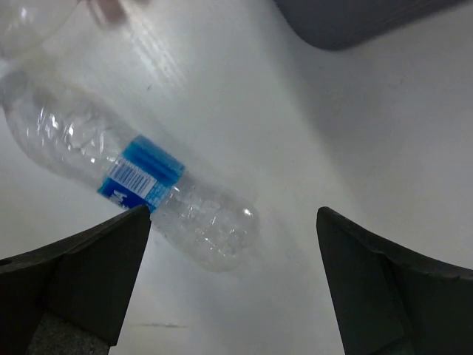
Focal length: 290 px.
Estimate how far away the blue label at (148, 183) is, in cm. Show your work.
Real size ≈ 4.3 cm
Opposite edges: (116, 160), (166, 196)
Apparent size = √((166 - 116)² + (196 - 160)²) = 62 px
Distance = focal length · real size / apparent size = 290 · 4.3 / 62 = 20.1 cm
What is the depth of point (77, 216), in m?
0.259
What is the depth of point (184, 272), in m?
0.284
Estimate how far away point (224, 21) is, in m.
0.255
